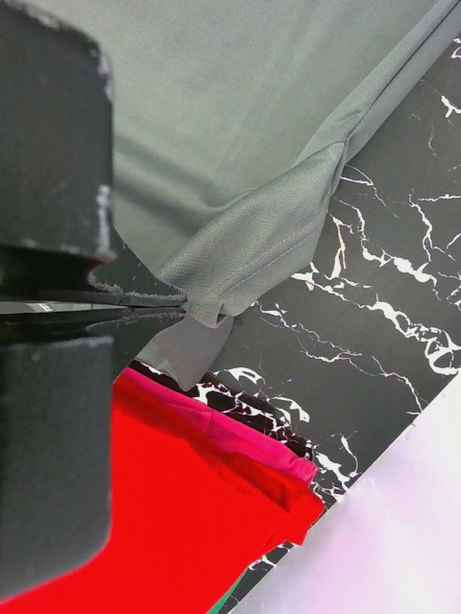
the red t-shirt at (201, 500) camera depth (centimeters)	24.8
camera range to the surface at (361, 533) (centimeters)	28.6
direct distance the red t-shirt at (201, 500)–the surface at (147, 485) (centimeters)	3.7
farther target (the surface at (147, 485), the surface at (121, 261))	surface at (147, 485)
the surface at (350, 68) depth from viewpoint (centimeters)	22.6
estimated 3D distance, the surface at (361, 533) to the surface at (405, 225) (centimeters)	23.3
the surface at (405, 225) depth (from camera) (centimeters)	25.4
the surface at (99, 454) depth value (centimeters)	3.3
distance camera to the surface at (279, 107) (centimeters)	23.5
